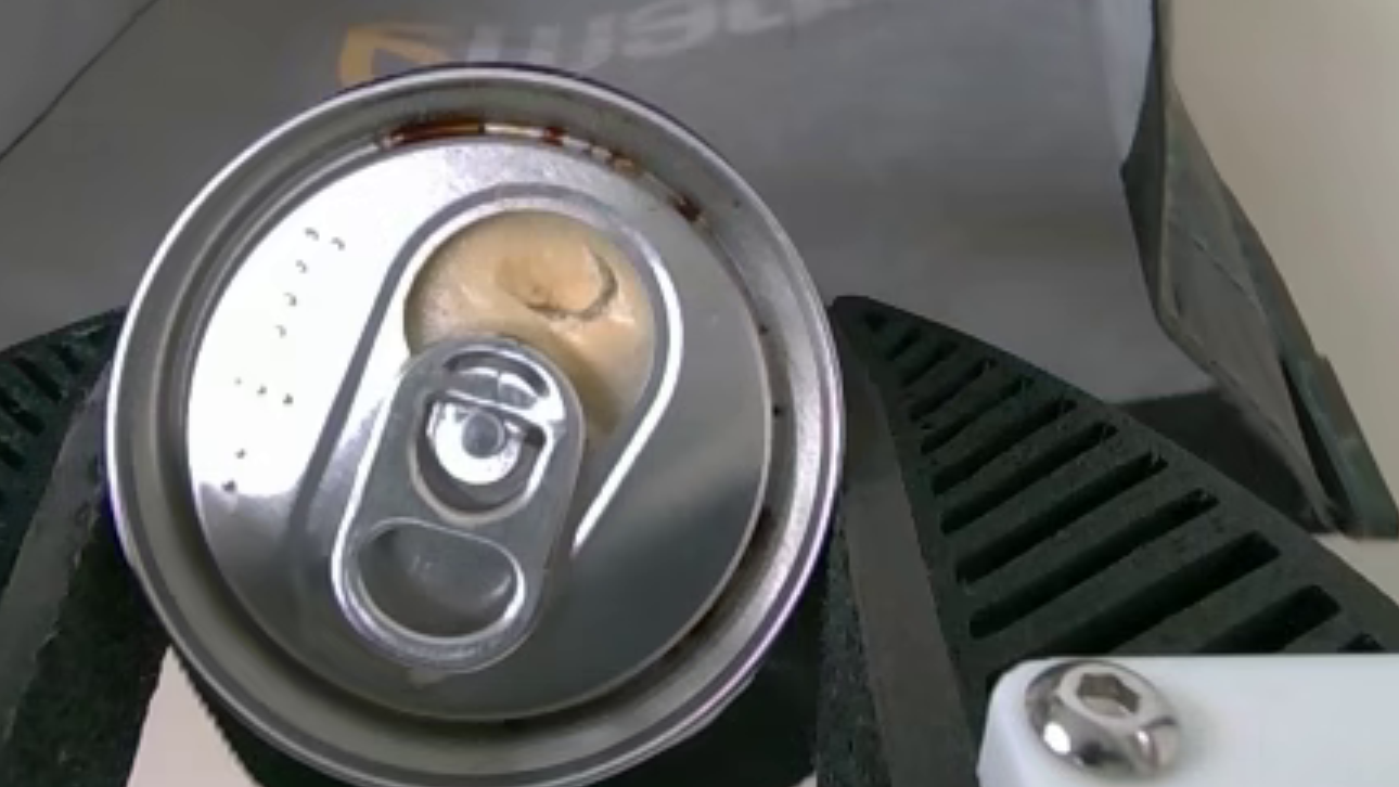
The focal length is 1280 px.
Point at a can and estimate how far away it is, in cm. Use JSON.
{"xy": [476, 401], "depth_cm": 9.4}
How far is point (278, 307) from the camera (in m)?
0.097
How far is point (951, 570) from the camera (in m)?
0.084
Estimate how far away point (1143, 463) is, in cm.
9.0
